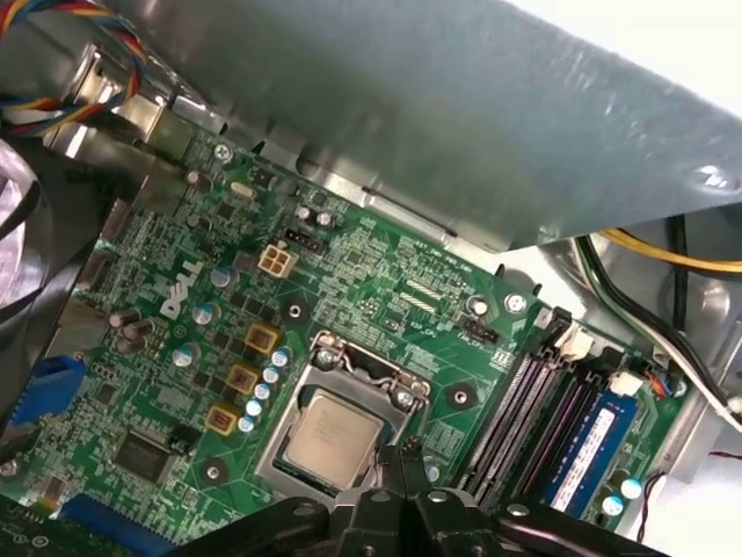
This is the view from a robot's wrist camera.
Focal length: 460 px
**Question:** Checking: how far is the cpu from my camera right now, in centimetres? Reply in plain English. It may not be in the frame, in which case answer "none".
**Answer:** It's roughly 18.1 cm from the lens.

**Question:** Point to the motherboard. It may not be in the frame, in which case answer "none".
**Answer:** (349, 267)

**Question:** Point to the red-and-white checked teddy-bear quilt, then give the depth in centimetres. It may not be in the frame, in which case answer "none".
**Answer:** none

